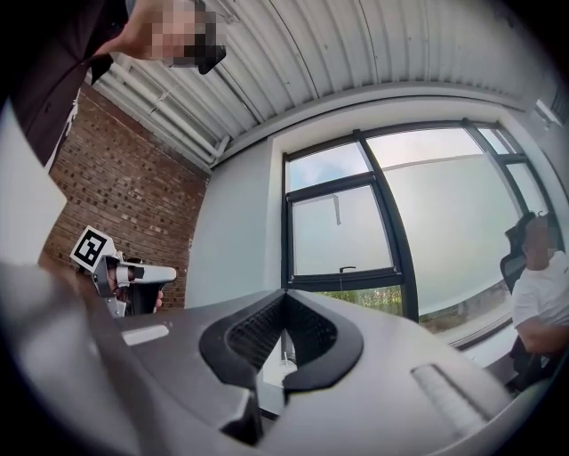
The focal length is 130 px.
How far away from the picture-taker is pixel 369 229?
0.960m

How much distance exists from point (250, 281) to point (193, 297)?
0.824m

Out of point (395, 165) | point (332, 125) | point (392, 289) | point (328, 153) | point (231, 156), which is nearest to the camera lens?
point (392, 289)

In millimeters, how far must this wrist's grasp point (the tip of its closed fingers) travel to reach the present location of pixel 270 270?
869

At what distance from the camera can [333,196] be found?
3.925 ft

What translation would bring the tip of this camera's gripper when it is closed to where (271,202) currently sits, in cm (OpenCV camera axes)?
(-11.6, -22.3, 100.2)

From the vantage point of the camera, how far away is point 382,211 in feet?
2.925

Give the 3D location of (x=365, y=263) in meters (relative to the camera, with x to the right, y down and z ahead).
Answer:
(0.586, 0.297, 0.886)

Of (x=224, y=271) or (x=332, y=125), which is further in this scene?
(x=332, y=125)

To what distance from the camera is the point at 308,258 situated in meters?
1.100

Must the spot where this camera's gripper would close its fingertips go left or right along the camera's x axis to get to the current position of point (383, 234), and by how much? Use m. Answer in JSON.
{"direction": "right", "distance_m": 0.750}

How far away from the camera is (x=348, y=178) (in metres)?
1.094

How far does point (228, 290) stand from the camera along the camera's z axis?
931mm

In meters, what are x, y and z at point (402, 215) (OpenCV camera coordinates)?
(0.898, -0.061, 0.852)

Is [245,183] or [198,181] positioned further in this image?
[198,181]

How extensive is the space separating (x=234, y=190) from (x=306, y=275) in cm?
110.6

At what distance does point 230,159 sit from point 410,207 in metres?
2.124

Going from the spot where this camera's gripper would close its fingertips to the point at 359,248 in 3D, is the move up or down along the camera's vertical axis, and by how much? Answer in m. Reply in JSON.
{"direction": "down", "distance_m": 0.139}

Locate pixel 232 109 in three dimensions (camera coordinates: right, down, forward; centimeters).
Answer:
(-65.1, -136.5, 127.9)

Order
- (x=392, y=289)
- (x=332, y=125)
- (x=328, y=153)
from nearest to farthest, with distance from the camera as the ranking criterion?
1. (x=392, y=289)
2. (x=332, y=125)
3. (x=328, y=153)

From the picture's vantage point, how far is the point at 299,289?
975 millimetres

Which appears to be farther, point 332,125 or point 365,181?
point 332,125

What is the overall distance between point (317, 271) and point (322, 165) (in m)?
1.117

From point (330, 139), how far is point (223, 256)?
1687mm

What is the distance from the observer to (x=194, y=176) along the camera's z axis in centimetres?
157.0

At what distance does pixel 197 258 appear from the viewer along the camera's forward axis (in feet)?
4.170

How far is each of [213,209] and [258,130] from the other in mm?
1089
